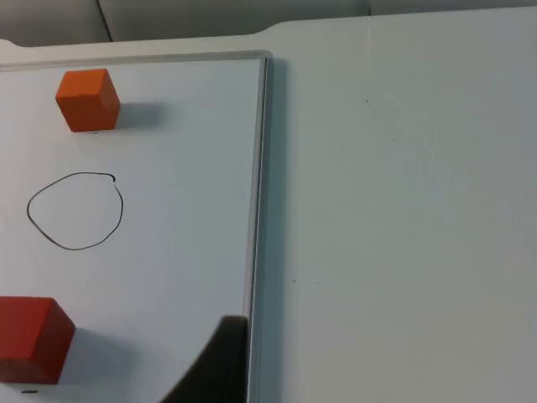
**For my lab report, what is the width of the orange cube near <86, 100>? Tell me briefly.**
Width-wise, the orange cube near <86, 100> comes in at 6.9 cm.

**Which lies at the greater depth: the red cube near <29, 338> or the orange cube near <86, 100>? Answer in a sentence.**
Between the red cube near <29, 338> and the orange cube near <86, 100>, the more distant from the lens is the orange cube.

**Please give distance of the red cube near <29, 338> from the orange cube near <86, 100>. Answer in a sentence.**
The orange cube near <86, 100> lies at a distance from the red cube near <29, 338> of about 28.8 cm.

